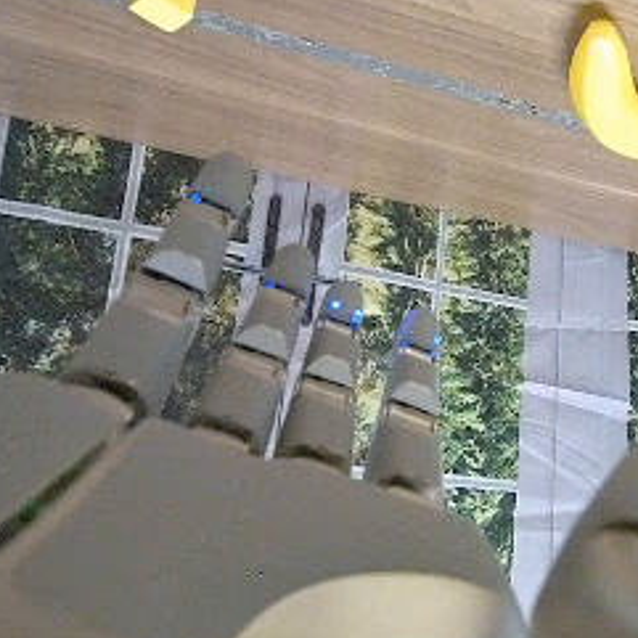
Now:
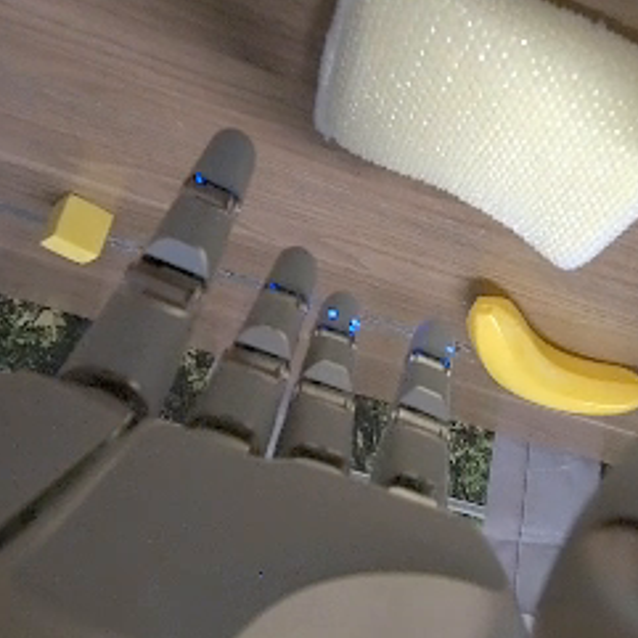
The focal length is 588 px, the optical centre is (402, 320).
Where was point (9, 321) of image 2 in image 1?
[46, 149]
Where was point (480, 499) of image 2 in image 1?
[521, 293]
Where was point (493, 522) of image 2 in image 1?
[535, 313]
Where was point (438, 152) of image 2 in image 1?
out of view
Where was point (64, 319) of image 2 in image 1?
[102, 144]
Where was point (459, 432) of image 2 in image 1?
[499, 233]
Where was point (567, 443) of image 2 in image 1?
[607, 232]
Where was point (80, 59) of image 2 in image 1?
out of view
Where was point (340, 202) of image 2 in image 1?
out of view
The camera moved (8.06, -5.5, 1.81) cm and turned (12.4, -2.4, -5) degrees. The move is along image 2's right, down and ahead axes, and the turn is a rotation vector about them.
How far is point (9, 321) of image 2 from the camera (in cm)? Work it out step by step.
In image 1: (46, 149)
Lens distortion: small, but non-square pixels can throw off triangulation
Estimated depth ≈ 58.8 cm
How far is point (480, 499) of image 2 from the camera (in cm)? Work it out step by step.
In image 1: (521, 293)
Lens distortion: small, but non-square pixels can throw off triangulation
Estimated depth ≈ 67.8 cm
